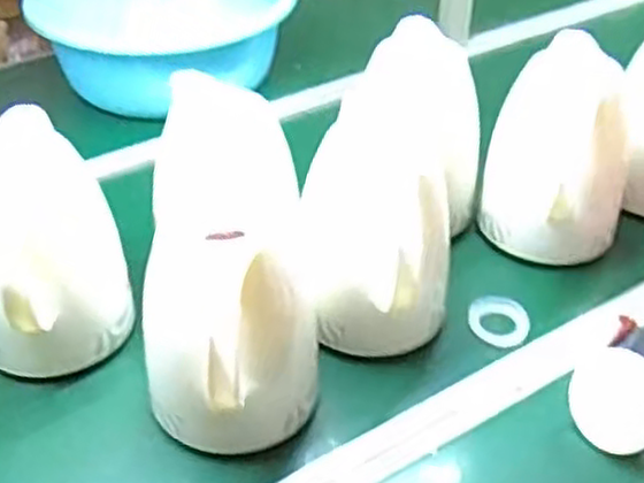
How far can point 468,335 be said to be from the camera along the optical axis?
0.85 meters

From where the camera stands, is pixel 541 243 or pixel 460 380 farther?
pixel 541 243

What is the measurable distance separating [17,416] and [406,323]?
37.8 cm

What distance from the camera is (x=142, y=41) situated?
1.26 meters

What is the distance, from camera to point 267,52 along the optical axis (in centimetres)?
123.2

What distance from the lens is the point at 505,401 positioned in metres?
0.79

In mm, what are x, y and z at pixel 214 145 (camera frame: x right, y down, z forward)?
(-103, -92, 799)

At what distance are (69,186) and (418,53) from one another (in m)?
0.41

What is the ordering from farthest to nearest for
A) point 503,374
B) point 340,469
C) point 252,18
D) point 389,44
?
point 252,18
point 389,44
point 503,374
point 340,469

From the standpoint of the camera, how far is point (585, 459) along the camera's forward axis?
0.74 meters

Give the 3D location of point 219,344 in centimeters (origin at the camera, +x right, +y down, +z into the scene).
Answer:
(-7.4, 7.4, 59.6)

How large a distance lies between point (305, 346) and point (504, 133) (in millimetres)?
380

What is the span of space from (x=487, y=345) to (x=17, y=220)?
0.47 metres

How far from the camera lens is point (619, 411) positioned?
0.74 meters

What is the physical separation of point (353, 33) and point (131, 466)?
0.83 m

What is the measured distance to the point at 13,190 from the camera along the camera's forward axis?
71.6 centimetres

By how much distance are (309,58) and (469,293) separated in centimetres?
57.1

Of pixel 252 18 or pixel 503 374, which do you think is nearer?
pixel 503 374

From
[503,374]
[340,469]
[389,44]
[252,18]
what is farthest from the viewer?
[252,18]

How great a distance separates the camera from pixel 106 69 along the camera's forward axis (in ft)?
3.94

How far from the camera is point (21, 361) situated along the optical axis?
2.496ft

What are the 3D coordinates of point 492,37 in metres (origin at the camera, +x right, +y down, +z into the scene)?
(0.287, -0.343, 1.408)
